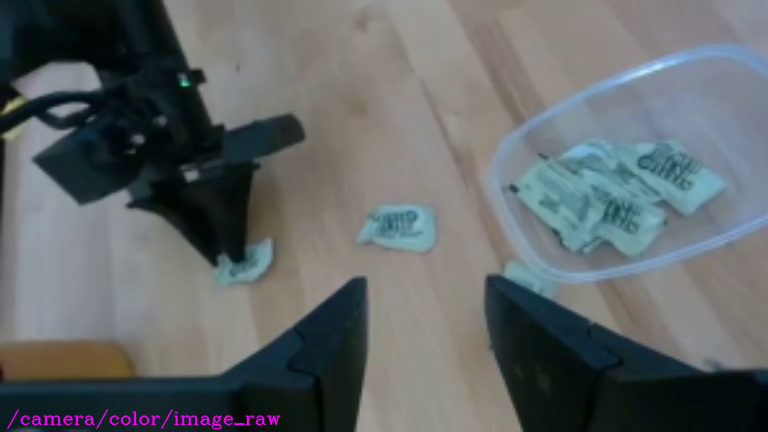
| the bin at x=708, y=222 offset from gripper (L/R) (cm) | 17.3 to the right |
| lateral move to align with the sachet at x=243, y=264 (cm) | 12.8 to the left |
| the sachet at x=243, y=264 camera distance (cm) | 31.5 |
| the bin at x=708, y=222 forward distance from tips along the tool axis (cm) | 11.1 |
